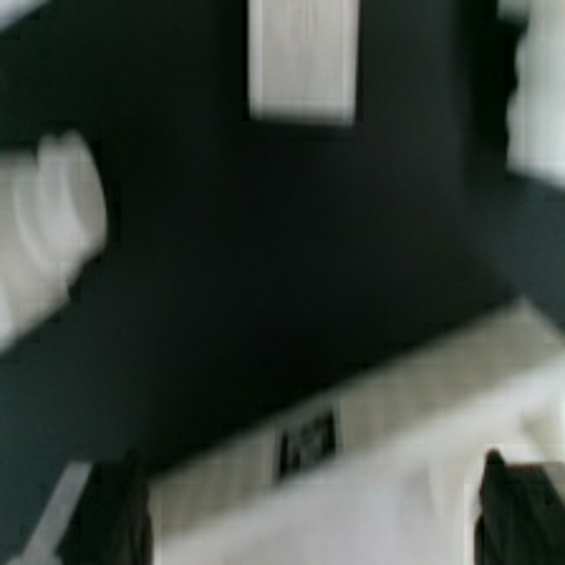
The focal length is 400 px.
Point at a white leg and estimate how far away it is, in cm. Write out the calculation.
Pixel: (308, 56)
Opposite edges: (248, 63), (356, 63)
Span in the image = 356 - 248 = 108 px
Physical span ≈ 3.0 cm
Depth = focal length · physical span / span in the image = 400 · 3.0 / 108 = 11.1 cm
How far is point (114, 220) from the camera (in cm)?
14.9
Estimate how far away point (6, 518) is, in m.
0.169
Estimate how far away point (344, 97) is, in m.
0.109
